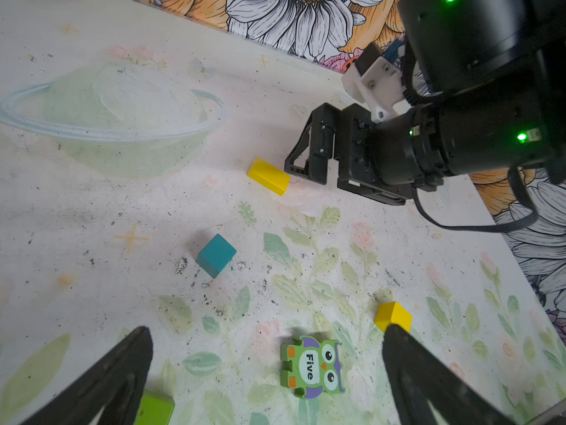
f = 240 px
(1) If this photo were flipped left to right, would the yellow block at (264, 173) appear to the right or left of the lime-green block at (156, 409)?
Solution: left
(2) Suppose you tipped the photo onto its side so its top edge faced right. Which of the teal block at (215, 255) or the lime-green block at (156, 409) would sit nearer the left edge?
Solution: the lime-green block
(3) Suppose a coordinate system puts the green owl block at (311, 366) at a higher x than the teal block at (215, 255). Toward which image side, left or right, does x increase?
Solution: right
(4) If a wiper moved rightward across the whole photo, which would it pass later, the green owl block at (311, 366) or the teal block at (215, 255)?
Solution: the green owl block
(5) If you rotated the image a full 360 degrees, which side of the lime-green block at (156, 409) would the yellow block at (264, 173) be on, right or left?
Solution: right
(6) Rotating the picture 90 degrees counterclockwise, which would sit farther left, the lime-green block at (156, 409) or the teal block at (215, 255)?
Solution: the teal block
